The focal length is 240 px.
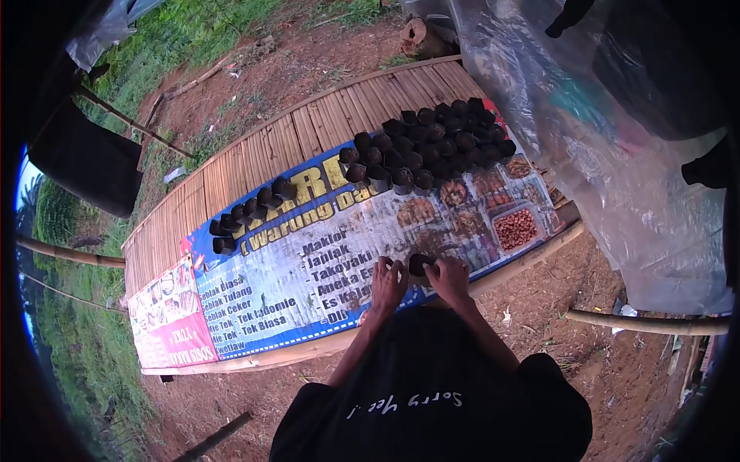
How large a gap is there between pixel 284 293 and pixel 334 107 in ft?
2.267

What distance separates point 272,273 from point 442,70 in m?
1.007

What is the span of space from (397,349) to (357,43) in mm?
3196

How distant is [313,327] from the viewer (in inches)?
26.52

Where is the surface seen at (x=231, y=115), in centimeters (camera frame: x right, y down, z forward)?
(-178.0, -141.9, 218.7)

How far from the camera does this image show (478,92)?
2.446 feet

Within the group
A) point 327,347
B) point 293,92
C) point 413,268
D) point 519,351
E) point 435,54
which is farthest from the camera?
point 293,92

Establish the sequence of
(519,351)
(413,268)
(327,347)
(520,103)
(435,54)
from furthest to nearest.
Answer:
(519,351) > (435,54) > (520,103) > (327,347) > (413,268)

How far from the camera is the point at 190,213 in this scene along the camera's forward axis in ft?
2.700

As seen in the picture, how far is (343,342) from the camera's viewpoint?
0.661 metres

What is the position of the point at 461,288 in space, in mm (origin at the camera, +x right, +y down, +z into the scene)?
(185, 125, 499)

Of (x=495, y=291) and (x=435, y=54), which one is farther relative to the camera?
(x=495, y=291)

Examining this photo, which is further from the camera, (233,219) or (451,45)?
(451,45)

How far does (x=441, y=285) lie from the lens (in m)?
0.516

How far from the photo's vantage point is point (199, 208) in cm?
81.8

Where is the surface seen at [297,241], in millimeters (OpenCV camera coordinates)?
(-260, 28, 721)

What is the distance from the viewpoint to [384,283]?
53.9 centimetres

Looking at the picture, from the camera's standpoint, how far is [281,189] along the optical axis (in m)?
0.687

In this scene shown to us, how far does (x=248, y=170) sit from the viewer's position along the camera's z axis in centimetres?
80.2

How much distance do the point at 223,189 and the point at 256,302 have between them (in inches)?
19.20

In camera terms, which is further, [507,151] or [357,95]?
[357,95]

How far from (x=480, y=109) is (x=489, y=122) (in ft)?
0.184

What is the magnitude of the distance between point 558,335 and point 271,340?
6.204ft
